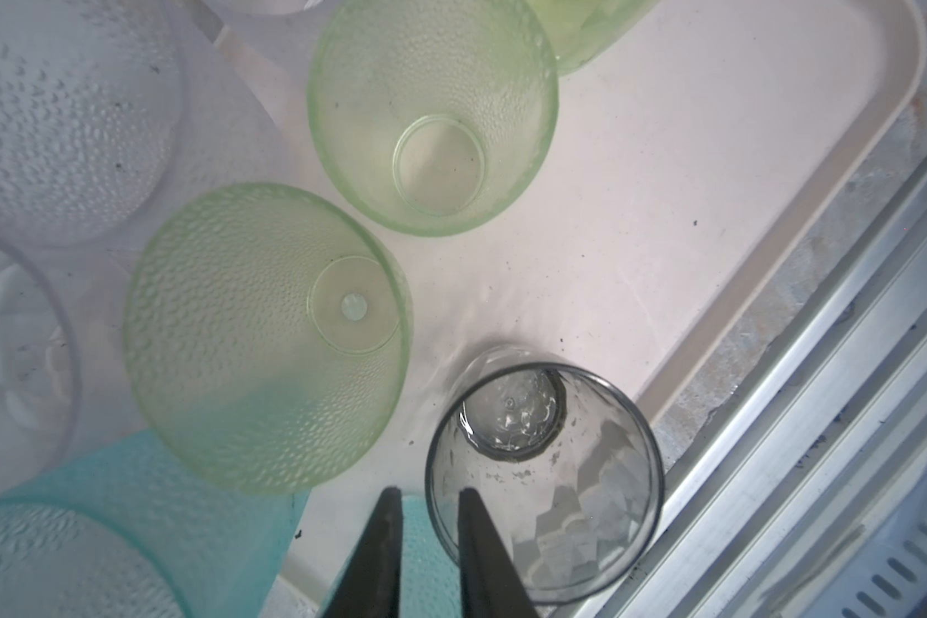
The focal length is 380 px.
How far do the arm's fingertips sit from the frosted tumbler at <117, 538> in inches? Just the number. 2.9
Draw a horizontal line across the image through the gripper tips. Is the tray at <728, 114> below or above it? above
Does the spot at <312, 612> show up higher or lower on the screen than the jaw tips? lower
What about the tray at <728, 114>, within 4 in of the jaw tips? no
